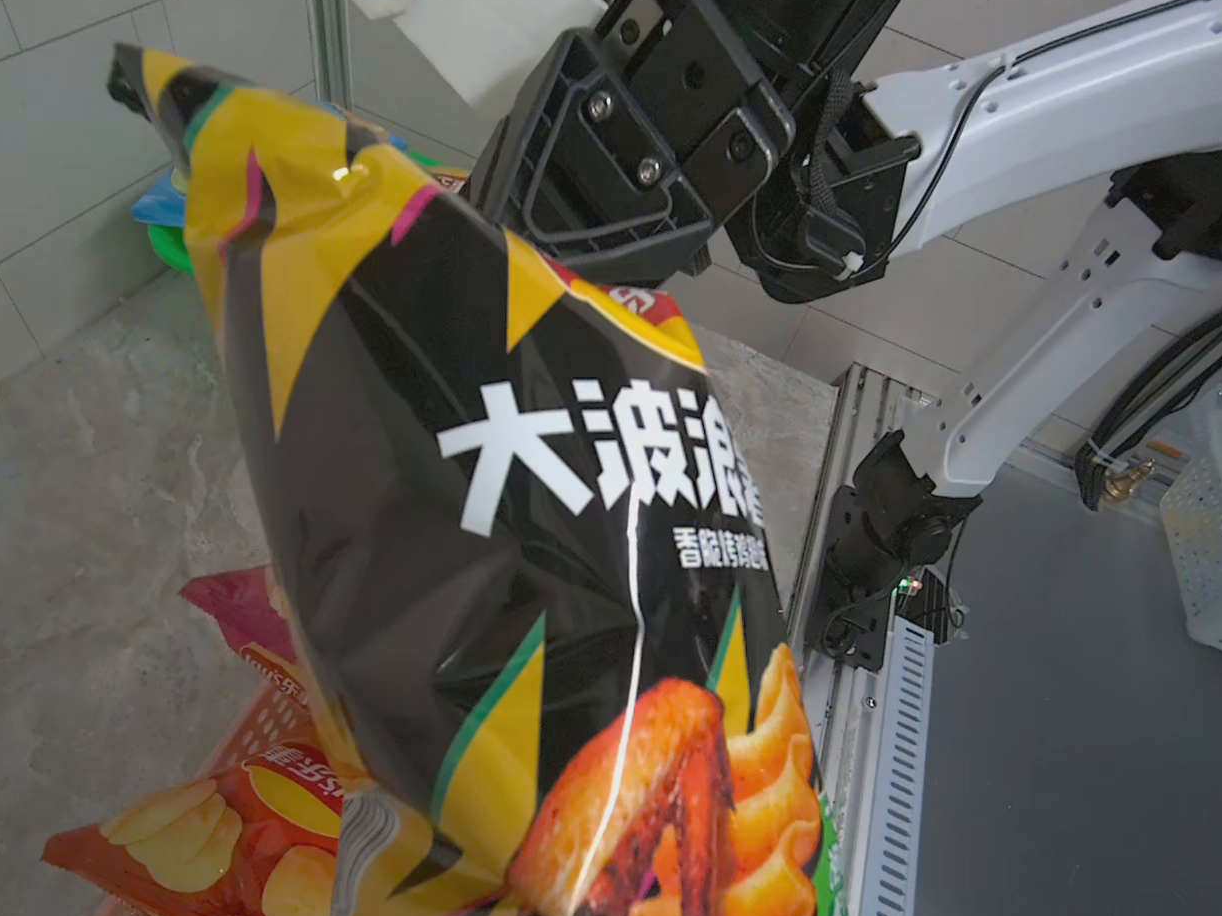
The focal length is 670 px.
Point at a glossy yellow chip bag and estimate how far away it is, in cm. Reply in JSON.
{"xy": [586, 906], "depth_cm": 8.5}
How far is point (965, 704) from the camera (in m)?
0.587
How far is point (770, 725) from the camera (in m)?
0.119
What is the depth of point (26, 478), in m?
0.551
